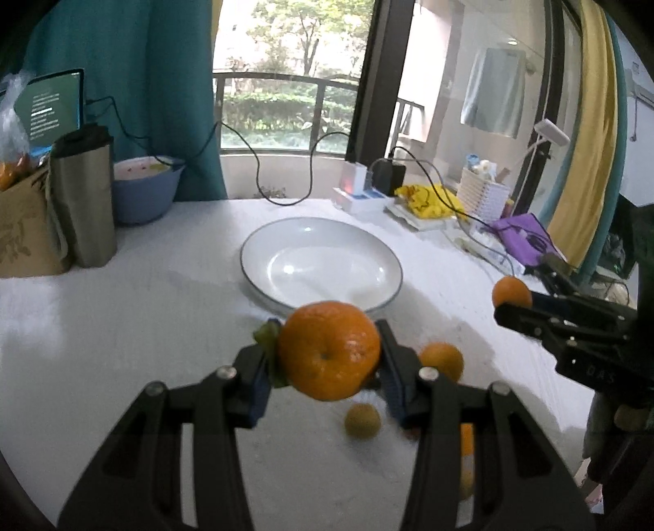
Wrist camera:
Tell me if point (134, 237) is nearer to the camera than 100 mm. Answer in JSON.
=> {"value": false}
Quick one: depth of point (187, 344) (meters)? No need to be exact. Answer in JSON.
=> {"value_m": 0.18}
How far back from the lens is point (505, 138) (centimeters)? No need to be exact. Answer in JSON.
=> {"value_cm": 120}
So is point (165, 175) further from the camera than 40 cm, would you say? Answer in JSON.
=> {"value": false}
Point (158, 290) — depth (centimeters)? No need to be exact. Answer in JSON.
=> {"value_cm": 22}
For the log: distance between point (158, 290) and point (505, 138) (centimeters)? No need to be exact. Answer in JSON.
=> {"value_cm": 190}
